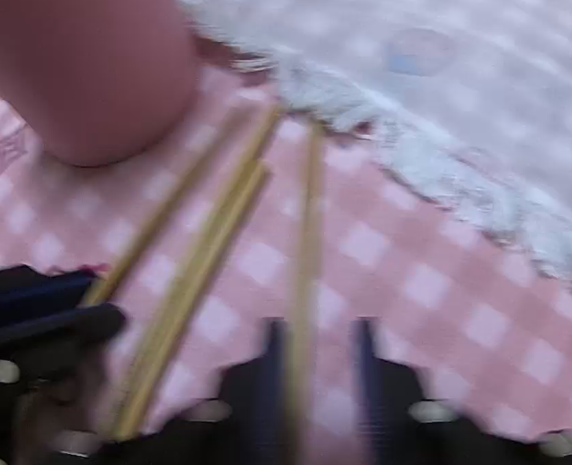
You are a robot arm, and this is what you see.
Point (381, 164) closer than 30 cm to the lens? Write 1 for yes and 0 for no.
1
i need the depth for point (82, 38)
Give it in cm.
10.6 cm.
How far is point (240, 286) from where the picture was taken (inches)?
5.3 in.
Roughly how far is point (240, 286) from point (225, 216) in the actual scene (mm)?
24 mm.
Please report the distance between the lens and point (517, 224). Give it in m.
0.129 m.
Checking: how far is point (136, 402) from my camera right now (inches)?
4.8 in.
